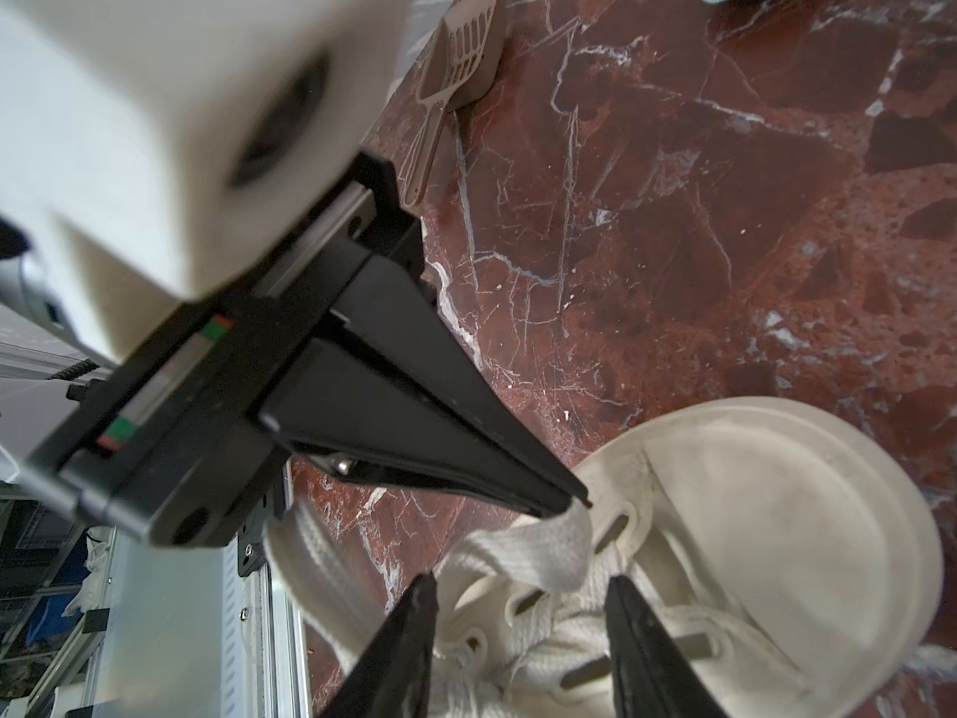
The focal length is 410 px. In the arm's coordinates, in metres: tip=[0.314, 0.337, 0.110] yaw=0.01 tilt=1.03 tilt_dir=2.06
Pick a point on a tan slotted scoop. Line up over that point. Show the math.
Tan slotted scoop: at (468, 38)
Spot straight below the gripper: (550, 587)
Gap right in the image ~ -0.112 m
Gap up in the image ~ 0.416 m
Image right, in the arm's axes = (cos(yaw), sin(yaw)) = (cos(0.01), sin(0.01)) = (1.000, 0.010)
Image up, in the arm's axes = (-sin(yaw), cos(yaw)) = (-0.010, 1.000)
Move = gap right * image right + gap up * image up = -0.112 * (1.000, 0.010) + 0.416 * (-0.010, 1.000) = (-0.116, 0.415) m
Target = tip + move = (0.314, 0.337) + (-0.116, 0.415) = (0.198, 0.752) m
Distance to move = sqrt((-0.116)**2 + 0.415**2) = 0.431 m
Lined up already (within 0.02 m)? 0.431 >= 0.02, so no
